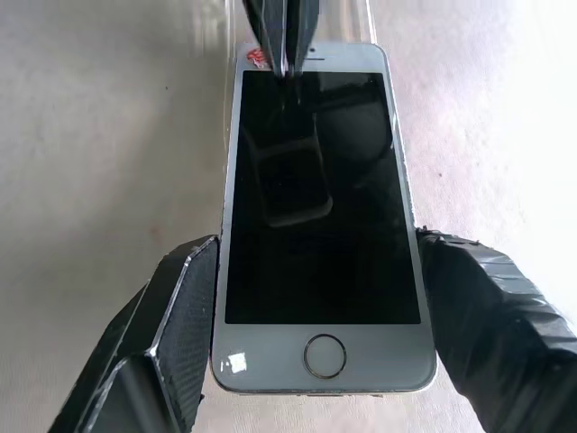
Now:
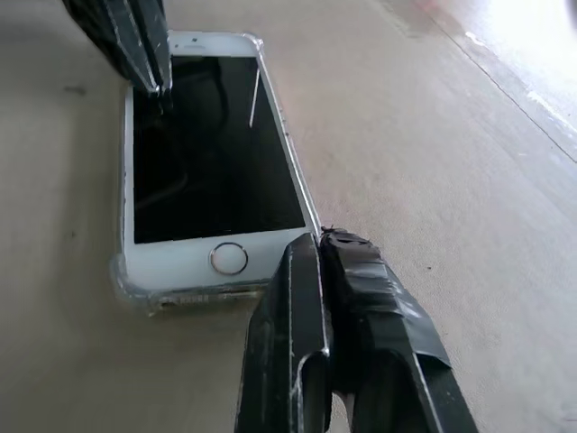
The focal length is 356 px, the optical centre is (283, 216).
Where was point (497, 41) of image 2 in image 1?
out of view
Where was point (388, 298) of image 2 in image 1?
on the gripper
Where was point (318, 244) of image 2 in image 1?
on the gripper
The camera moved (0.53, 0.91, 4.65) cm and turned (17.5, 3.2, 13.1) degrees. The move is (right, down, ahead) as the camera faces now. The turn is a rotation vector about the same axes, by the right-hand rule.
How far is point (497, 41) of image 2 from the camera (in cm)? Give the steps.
Same point in image 1: out of view, so can't triangulate
Estimated depth ≈ 22.0 cm
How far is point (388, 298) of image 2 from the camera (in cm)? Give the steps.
Same point in image 1: it moves with the camera, so can't triangulate
Estimated depth ≈ 6.5 cm
